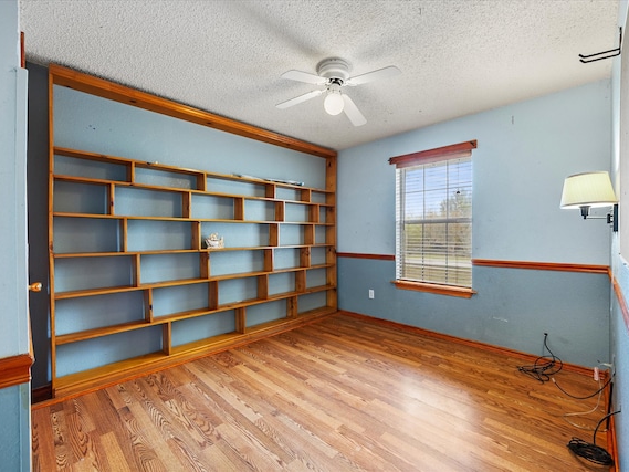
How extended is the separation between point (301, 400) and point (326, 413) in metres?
0.25

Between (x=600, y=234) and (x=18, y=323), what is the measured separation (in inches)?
150

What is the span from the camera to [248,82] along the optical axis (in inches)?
103

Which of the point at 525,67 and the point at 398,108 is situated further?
the point at 398,108

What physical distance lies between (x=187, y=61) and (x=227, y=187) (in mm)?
1477

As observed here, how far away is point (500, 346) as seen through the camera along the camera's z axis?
10.0 feet

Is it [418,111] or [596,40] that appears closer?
[596,40]

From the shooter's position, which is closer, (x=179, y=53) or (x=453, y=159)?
(x=179, y=53)

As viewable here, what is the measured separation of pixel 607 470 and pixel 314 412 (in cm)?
165

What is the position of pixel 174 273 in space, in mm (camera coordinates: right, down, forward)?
(-1467, 395, 3156)

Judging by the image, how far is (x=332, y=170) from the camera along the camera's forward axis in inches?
186

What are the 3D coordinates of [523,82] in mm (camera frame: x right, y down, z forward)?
(1846, -1355, 2577)

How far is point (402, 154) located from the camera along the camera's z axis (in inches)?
153

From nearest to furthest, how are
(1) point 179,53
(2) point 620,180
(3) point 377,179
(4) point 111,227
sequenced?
1. (2) point 620,180
2. (1) point 179,53
3. (4) point 111,227
4. (3) point 377,179

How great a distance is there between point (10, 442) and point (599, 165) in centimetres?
399

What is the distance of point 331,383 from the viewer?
251cm

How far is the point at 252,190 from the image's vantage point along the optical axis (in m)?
3.80

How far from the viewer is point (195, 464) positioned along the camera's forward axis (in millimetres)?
1659

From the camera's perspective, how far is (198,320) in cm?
333

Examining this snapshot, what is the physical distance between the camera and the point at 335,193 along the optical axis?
472cm

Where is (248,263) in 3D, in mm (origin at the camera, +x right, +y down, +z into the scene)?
(-834, 351, 3788)

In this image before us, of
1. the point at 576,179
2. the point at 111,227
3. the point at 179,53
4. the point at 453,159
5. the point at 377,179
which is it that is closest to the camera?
the point at 576,179

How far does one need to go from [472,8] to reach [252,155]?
107 inches
